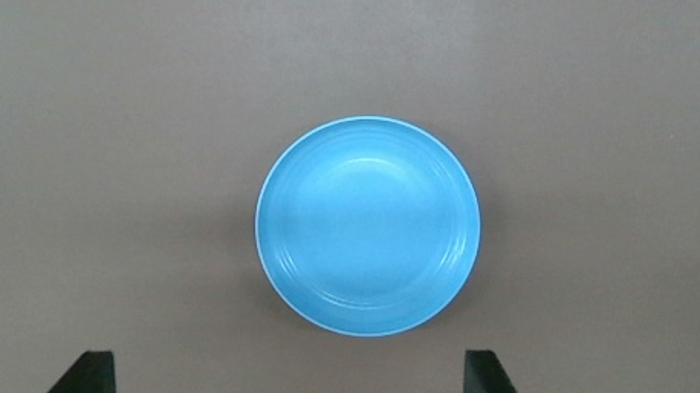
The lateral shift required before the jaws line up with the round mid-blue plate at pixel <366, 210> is 4.3cm to the right.
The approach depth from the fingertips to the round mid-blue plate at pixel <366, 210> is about 36.9cm.
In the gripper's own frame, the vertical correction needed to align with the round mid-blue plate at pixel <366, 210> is 3.4cm down.
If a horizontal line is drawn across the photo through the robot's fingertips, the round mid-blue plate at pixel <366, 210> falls above it.
